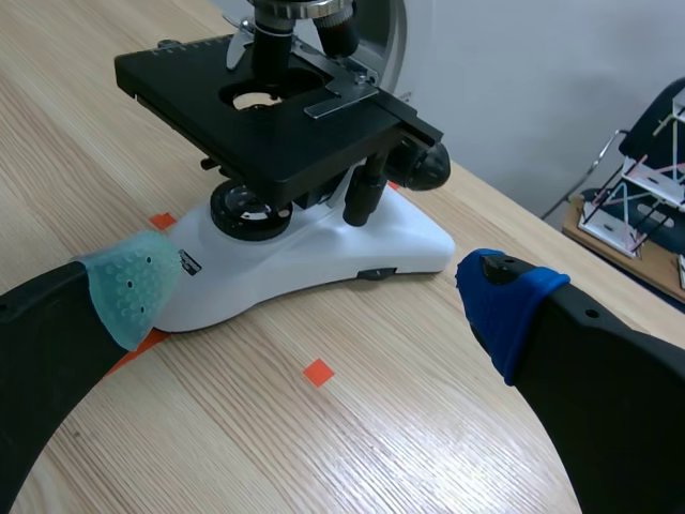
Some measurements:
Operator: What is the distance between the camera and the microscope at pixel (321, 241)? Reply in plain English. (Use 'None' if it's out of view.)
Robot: Relative to the camera, the microscope at pixel (321, 241) sits at a depth of 14.2 in.
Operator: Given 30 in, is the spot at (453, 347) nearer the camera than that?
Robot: Yes.
